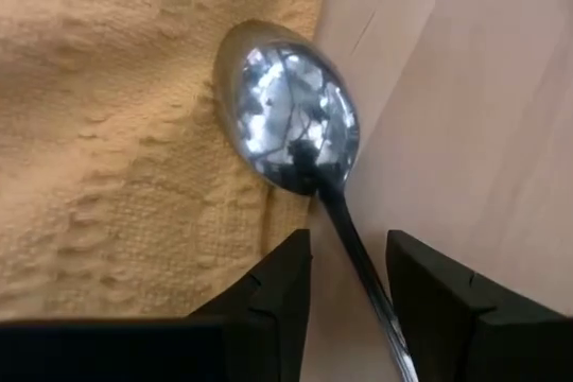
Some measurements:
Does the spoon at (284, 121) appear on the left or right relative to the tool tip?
left

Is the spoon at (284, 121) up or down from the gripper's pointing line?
up

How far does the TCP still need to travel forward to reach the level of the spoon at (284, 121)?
0.007 m

